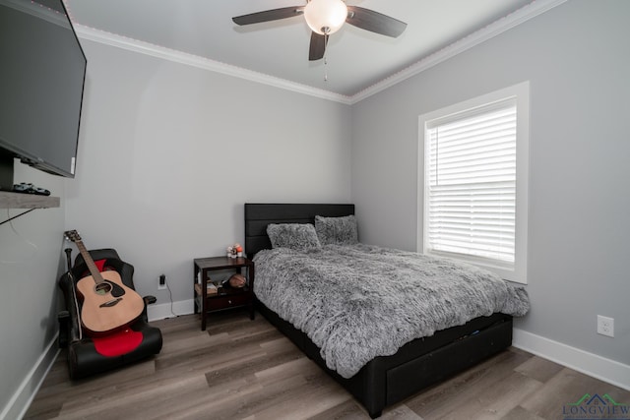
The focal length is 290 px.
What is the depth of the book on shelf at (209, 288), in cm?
289.1
